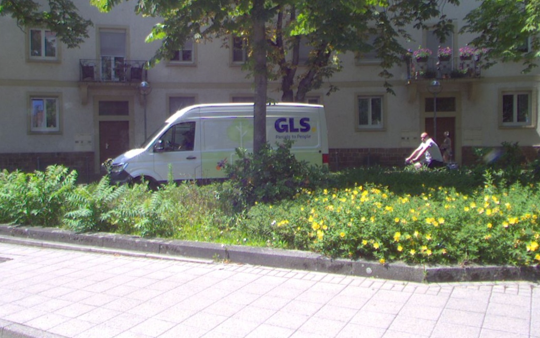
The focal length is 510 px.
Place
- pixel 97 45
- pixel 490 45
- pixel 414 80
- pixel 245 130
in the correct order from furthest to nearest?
pixel 414 80, pixel 97 45, pixel 490 45, pixel 245 130

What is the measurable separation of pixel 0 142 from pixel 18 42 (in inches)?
166

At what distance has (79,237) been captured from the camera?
23.2 ft

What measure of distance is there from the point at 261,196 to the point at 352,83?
59.2ft

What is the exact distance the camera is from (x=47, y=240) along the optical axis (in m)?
7.35

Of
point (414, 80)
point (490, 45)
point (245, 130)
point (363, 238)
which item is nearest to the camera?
point (363, 238)

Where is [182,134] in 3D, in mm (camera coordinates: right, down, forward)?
(-2232, -853, 12722)

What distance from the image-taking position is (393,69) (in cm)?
2466

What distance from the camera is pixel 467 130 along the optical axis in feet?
80.5

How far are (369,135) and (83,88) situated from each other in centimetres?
1337

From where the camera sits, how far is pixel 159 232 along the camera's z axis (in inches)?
276

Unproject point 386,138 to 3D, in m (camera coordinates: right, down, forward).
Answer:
(5.43, -1.42, 24.80)

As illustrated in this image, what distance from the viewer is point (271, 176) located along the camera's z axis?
26.1 feet

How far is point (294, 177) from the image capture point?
8106 mm

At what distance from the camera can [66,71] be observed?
2176 centimetres

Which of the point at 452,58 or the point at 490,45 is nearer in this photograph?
the point at 490,45

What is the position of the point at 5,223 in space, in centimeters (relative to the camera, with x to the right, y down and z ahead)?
(-448, 89, 823)

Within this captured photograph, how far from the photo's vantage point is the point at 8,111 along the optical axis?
68.2ft

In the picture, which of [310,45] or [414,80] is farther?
[414,80]

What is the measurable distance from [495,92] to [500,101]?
43cm

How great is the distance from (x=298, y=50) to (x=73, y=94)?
10097 mm

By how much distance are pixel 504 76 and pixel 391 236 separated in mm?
21448

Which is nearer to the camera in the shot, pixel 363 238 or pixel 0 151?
pixel 363 238
